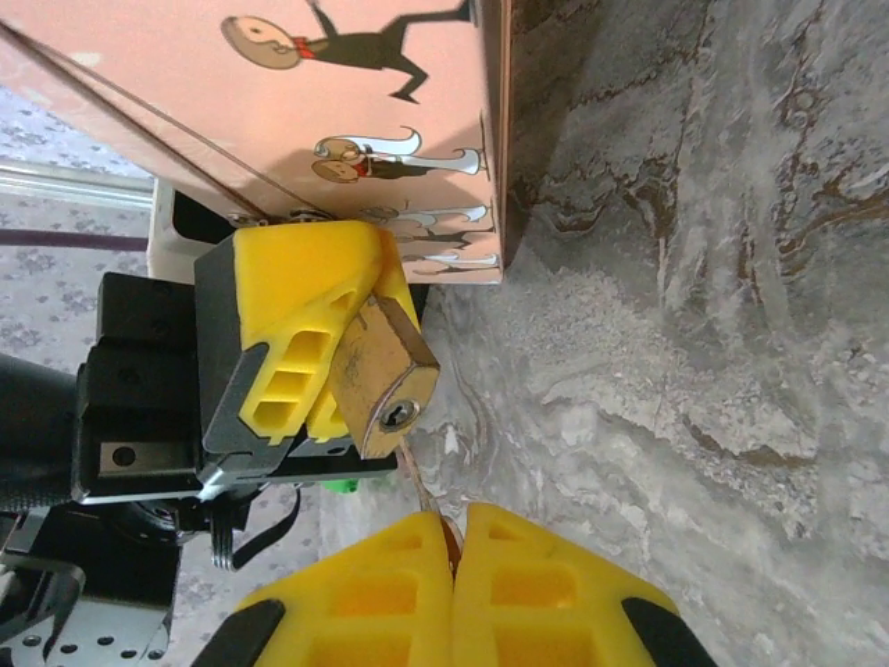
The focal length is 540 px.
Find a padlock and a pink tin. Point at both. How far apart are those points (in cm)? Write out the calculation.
Padlock: at (386, 373), depth ≈ 11.7 cm
Pink tin: at (349, 84), depth ≈ 8.9 cm
Difference in the image plane ≈ 5.0 cm
Depth difference = 11.7 - 8.9 = 2.8 cm
Total distance = √(difference in the image plane² + depth difference²) = √(5.0² + 2.8²) = 5.7 cm
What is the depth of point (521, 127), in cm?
27.3
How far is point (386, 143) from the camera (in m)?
0.112
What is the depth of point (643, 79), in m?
0.187
